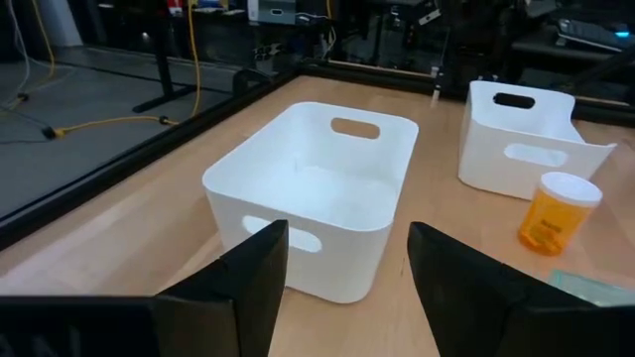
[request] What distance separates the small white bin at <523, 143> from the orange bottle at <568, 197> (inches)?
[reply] About 3.6 in.
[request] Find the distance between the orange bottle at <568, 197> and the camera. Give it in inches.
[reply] About 10.4 in.
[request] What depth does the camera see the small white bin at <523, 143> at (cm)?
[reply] About 33.5 cm.
